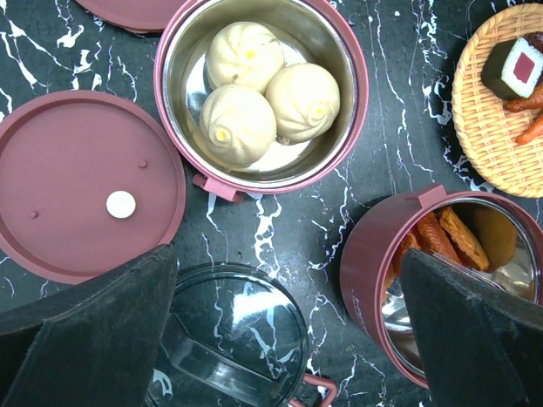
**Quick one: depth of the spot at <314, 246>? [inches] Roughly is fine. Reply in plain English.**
The spot at <314, 246> is at a depth of 13 inches.

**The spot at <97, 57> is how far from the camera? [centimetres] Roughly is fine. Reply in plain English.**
From the viewpoint of this photo, the spot at <97, 57> is 29 centimetres away.

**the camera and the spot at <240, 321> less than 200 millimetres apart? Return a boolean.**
false

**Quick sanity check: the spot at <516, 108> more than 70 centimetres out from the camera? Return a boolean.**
false

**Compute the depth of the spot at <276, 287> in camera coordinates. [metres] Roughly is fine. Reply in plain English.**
From where the picture was taken, the spot at <276, 287> is about 0.33 metres away.

